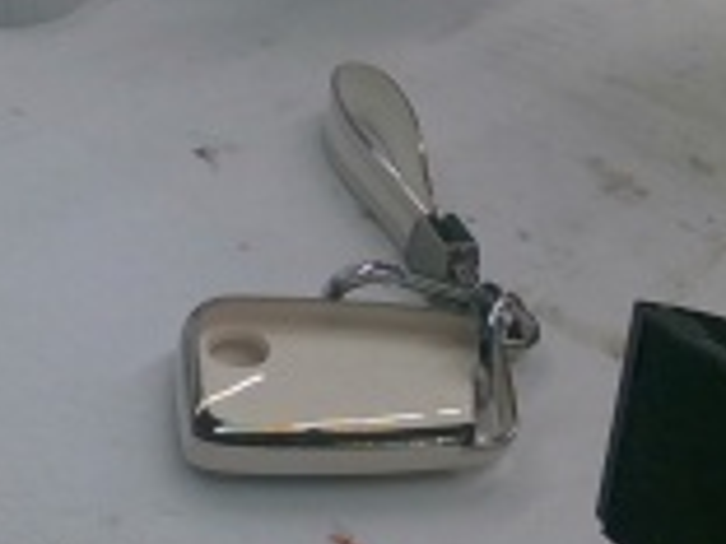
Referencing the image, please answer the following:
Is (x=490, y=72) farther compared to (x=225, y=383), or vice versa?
(x=490, y=72)

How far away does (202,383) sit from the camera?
7.71 inches

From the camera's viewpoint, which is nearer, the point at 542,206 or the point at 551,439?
the point at 551,439

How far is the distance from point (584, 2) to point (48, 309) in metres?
0.269

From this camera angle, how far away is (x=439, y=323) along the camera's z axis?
0.223 meters

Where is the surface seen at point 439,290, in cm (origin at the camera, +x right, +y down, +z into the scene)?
(1.5, 0.4, 22.9)

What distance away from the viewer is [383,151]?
0.277 m

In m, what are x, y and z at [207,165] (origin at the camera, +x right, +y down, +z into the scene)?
(-0.044, -0.030, 0.284)

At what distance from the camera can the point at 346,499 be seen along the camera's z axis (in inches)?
7.78

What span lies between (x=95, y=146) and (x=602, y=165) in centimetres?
14.8

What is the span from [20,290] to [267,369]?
0.067 m

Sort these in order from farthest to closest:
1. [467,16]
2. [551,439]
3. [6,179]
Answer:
[467,16] > [6,179] > [551,439]

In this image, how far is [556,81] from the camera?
36.0 centimetres

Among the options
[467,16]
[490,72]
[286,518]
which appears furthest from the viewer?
[467,16]

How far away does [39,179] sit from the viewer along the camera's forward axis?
0.265 m

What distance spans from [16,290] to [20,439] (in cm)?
4.7

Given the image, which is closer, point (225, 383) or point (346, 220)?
point (225, 383)

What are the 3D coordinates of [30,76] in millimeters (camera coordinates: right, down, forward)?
(-104, -62, 308)

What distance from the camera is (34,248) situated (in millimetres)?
240

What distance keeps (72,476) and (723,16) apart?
330 millimetres

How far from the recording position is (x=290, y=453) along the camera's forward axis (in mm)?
190

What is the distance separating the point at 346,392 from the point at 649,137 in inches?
6.83

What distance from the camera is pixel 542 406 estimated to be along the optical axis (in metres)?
0.230
